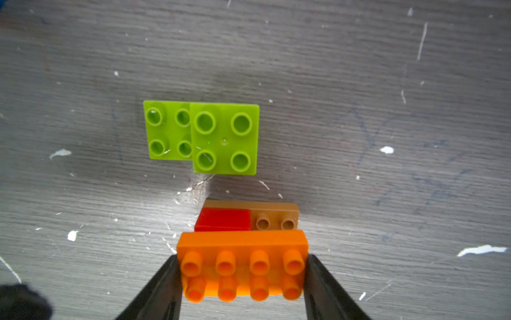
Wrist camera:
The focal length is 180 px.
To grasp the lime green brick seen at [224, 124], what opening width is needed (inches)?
1.2in
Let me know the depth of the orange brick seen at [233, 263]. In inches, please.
3.1in
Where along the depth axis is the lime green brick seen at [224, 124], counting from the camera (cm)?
7.8cm
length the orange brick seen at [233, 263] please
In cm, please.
5.6cm
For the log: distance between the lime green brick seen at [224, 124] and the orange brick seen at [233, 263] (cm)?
5.7cm
